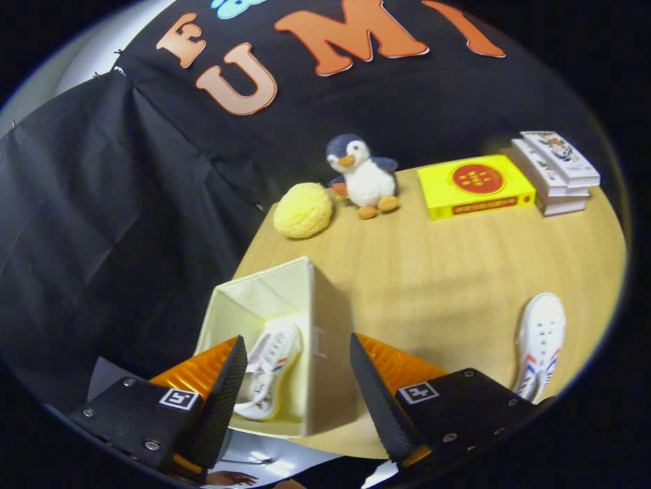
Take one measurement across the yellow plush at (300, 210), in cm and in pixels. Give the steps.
Real span ≈ 14.8 cm
Opposite edges: (275, 210), (332, 210)
Span in the image = 332 - 275 = 57 px
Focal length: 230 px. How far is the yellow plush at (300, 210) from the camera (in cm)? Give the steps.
Depth = focal length × real span / span in the image = 230 × 14.8 / 57 = 59.7 cm
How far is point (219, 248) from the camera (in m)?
1.09
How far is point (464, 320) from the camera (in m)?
0.26
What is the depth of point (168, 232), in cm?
93.3
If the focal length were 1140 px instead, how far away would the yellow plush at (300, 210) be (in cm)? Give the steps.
Depth = focal length × real span / span in the image = 1140 × 14.8 / 57 = 296.0 cm
